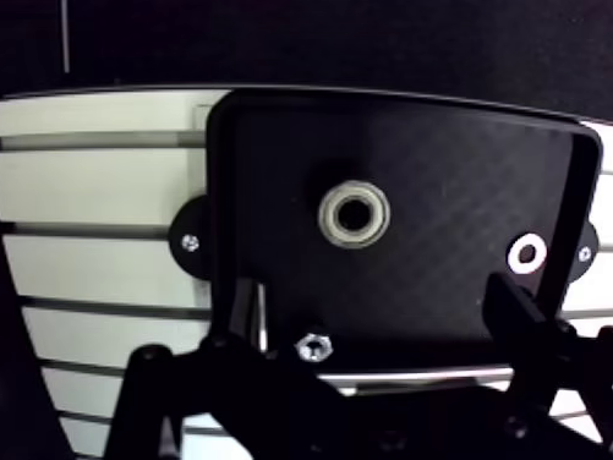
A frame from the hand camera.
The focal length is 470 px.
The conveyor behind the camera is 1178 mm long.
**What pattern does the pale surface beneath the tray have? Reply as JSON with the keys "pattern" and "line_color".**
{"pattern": "stripes", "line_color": "dark"}

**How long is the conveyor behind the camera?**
The conveyor behind the camera is 1178 mm long.

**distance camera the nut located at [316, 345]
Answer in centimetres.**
25.4

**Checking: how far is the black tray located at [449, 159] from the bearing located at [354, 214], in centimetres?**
5.5

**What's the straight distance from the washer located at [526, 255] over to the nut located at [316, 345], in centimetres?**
12.9

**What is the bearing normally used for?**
Letting a shaft turn smoothly

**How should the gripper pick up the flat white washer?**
Grip it gently by its outer edges, since it is thin and lies flat.

